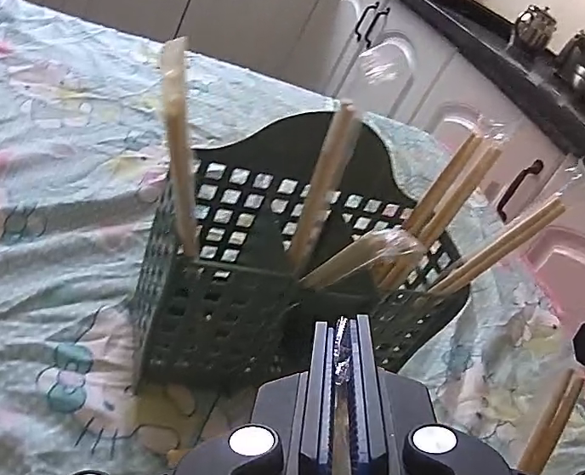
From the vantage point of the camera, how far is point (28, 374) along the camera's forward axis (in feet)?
0.849

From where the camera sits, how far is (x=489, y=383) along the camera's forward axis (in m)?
0.419

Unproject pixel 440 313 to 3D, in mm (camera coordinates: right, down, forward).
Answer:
(89, 47, 307)

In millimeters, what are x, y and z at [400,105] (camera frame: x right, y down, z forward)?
(243, -298, 1144)

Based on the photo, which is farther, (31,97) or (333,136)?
(31,97)

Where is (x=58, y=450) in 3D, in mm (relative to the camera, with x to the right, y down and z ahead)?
(-121, 110, 235)

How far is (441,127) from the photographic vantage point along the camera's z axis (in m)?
0.996

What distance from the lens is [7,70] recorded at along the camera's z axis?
465 mm

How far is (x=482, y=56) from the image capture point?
2.894 feet

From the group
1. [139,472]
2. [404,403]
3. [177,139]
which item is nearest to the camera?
[404,403]

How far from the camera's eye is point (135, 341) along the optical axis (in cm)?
30.5

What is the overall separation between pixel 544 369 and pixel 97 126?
0.493 metres

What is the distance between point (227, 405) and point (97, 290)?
0.113 metres

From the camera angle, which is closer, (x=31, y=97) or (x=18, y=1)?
(x=31, y=97)

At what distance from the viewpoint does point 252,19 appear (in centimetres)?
167.3

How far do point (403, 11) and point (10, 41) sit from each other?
3.182 feet

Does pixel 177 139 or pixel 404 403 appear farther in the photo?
pixel 177 139

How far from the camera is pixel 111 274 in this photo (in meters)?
0.342

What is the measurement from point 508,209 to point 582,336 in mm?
674

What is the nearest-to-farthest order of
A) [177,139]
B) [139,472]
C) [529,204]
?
1. [177,139]
2. [139,472]
3. [529,204]

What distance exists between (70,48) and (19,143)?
0.210 metres

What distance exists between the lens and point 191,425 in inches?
11.19

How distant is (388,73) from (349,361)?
120.8 cm
